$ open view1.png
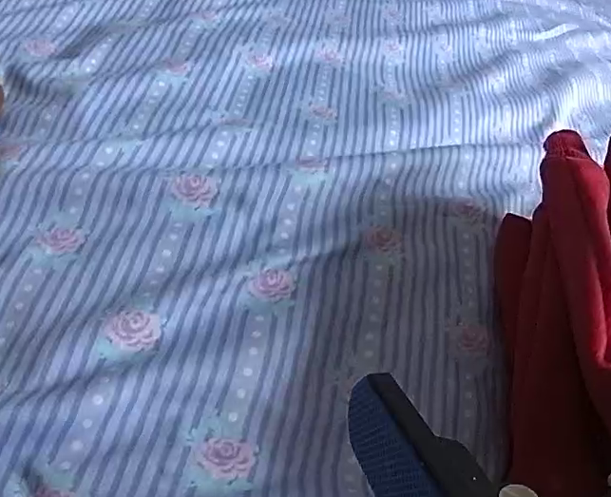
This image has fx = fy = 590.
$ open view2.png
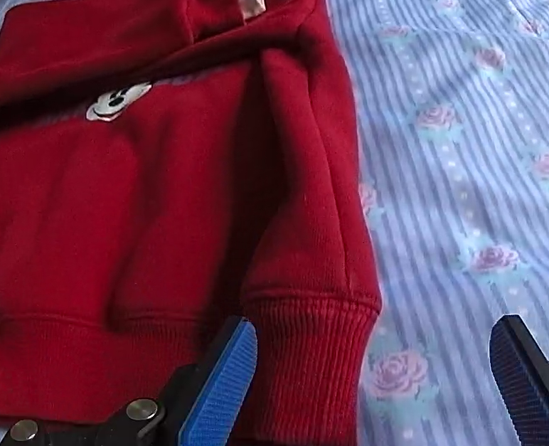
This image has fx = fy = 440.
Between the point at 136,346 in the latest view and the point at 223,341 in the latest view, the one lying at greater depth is the point at 136,346 in the latest view.
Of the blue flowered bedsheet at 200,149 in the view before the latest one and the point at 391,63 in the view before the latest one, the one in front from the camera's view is the blue flowered bedsheet at 200,149 in the view before the latest one.
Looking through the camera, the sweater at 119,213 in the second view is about 22.2 cm away.
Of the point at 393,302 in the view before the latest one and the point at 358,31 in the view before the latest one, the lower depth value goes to the point at 393,302 in the view before the latest one.
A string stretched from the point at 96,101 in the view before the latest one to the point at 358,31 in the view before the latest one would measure 27.0 cm.
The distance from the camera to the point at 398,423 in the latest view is 13.2 cm.
